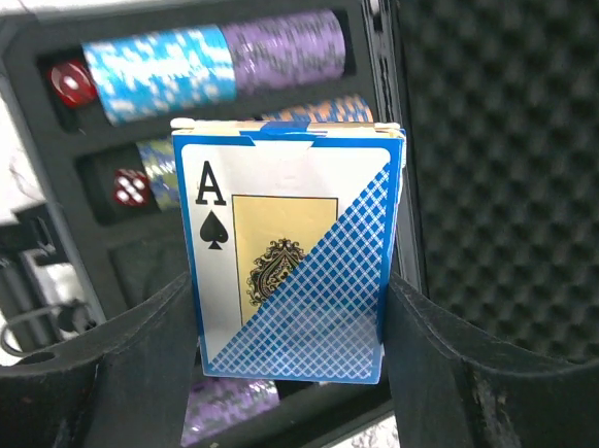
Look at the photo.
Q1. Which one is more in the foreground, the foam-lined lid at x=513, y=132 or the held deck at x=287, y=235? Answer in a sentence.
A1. The held deck is nearer the lens.

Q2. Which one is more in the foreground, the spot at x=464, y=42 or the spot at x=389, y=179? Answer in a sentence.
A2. The spot at x=389, y=179 is nearer the lens.

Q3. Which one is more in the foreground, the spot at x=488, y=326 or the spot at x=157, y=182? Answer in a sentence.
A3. The spot at x=157, y=182 is nearer the lens.

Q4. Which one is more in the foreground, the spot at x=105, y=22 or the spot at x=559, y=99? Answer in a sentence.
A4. The spot at x=105, y=22 is nearer the lens.

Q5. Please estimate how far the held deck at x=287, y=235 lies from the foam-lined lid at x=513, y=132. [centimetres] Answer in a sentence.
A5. It comes to 21.4cm.

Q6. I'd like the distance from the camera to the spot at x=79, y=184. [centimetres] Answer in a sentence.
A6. The camera is 21.6cm from the spot at x=79, y=184.

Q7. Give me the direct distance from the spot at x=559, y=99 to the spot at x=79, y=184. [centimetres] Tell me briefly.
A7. About 28.6cm, straight-line.

